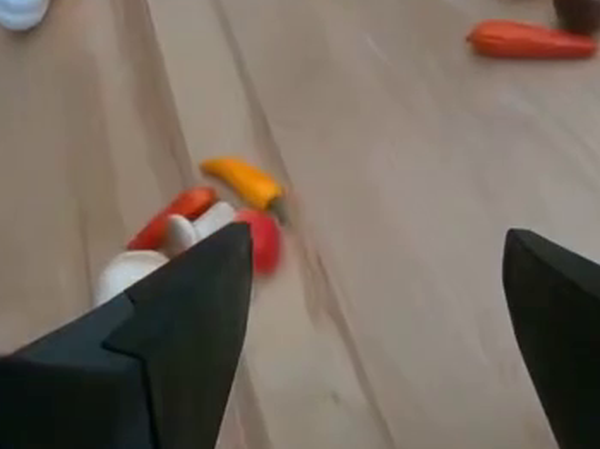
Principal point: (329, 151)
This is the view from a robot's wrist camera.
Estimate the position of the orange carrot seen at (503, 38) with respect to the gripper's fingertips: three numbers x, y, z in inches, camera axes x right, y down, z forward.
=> (2.7, -2.8, 5.8)
